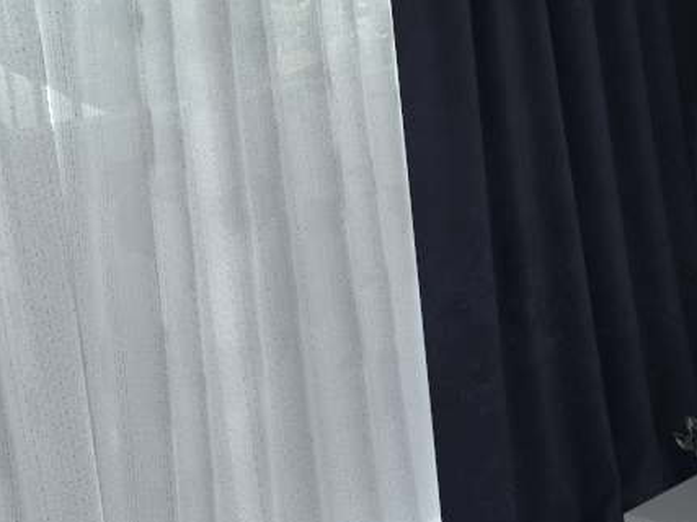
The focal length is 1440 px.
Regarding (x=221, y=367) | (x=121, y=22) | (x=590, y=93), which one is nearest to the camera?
(x=121, y=22)

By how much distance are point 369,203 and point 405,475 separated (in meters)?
0.64

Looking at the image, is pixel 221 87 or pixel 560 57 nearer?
pixel 221 87

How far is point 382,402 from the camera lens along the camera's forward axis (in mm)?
3439

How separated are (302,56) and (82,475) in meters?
0.99

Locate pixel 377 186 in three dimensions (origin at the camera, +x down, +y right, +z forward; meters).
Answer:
(-0.18, 0.07, 3.41)

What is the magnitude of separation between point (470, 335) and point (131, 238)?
984 millimetres

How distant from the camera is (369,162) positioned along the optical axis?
3334 millimetres

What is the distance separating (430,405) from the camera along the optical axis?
353cm

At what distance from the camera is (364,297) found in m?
3.39

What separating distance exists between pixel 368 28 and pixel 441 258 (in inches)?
22.9

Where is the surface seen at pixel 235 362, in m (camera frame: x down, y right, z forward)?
(0.21, -0.24, 3.13)

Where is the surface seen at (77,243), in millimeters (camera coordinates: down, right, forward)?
(-35, -529, 2851)

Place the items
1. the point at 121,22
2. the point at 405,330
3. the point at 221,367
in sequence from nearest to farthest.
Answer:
the point at 121,22, the point at 221,367, the point at 405,330

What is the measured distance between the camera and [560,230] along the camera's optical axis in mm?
3722

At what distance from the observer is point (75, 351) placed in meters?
2.87

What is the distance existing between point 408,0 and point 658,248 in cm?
110

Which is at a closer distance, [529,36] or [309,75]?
[309,75]

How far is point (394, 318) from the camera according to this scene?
3471 mm

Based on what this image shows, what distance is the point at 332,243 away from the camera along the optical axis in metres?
3.26

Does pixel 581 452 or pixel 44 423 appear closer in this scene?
pixel 44 423

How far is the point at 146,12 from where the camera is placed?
116 inches

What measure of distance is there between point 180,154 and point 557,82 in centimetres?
114
